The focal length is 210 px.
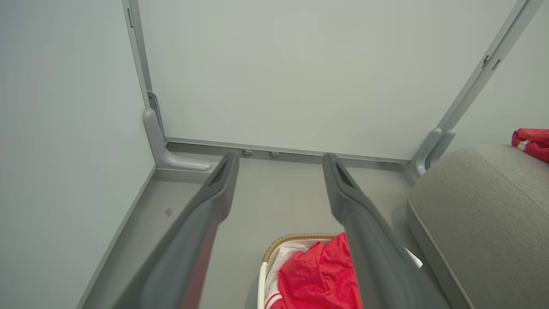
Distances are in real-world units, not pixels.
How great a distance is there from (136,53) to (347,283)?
0.643 m

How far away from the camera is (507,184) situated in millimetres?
388

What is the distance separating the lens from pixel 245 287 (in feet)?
1.515

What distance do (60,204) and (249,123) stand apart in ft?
1.615

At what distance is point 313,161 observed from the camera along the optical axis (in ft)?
2.804

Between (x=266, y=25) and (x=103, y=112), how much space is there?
0.405m

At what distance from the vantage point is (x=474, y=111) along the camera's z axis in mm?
713

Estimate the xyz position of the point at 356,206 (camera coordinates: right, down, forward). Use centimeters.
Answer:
(2.9, 2.1, 7.3)

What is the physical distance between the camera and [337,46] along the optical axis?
56.0 cm

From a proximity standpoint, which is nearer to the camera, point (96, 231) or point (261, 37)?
point (96, 231)

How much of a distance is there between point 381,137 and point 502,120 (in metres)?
0.466

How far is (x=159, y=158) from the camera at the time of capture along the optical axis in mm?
576

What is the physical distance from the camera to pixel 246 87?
612 mm

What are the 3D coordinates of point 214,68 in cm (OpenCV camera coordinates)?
(-16.9, -21.6, 57.3)

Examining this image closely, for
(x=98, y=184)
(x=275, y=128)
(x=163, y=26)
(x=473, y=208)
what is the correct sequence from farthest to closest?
(x=275, y=128)
(x=163, y=26)
(x=473, y=208)
(x=98, y=184)

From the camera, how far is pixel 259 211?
2.045 feet

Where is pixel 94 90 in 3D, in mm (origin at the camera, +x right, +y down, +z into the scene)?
(-293, -91, 326)

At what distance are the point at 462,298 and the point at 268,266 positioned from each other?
423 mm

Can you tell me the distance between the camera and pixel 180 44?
0.529 metres

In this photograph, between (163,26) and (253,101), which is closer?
(163,26)

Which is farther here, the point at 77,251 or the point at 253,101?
the point at 253,101

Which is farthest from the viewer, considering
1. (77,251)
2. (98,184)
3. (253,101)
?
(253,101)

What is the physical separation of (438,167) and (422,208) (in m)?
0.116
